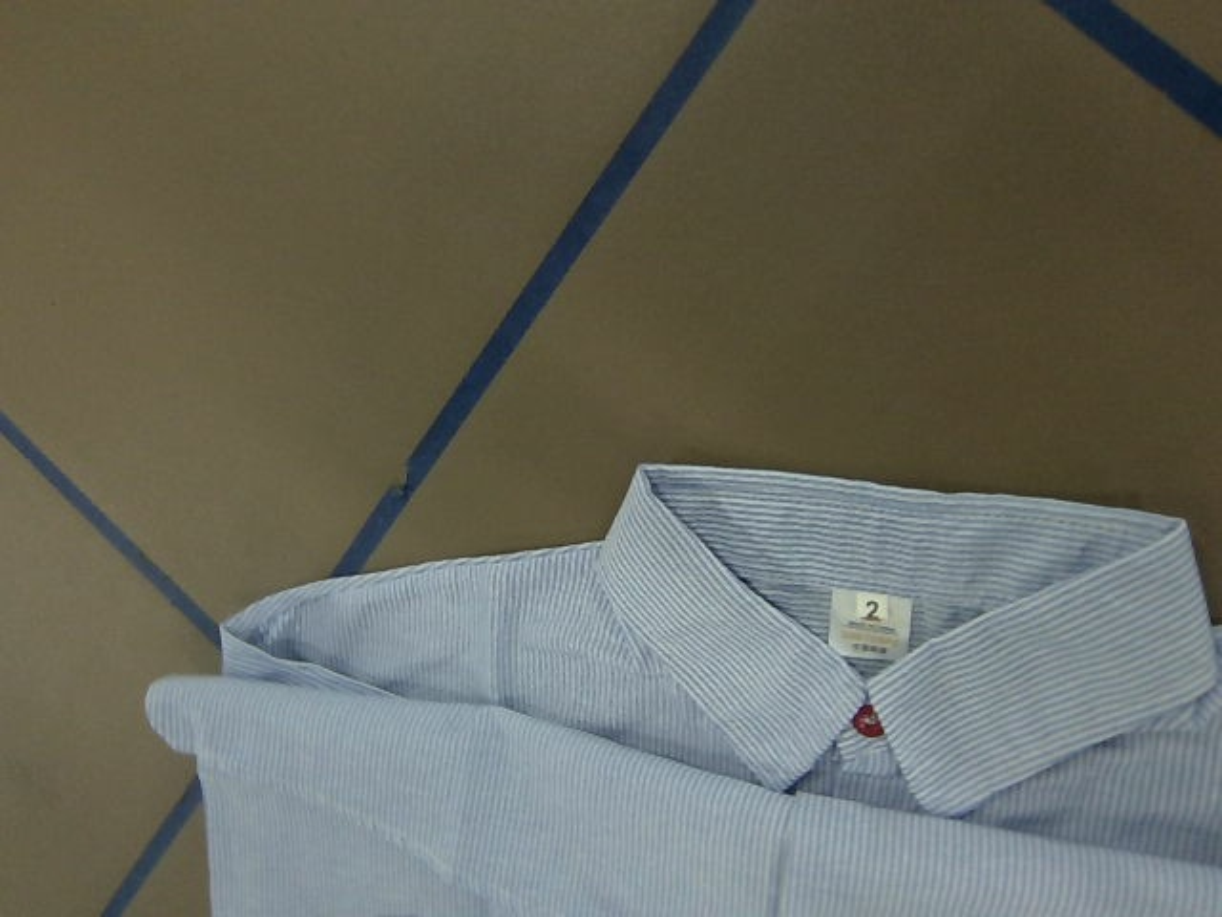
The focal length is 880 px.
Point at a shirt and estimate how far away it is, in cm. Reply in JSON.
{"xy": [1051, 707], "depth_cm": 26.1}
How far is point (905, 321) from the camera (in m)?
0.274
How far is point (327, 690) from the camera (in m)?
0.363
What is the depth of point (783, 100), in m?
0.273
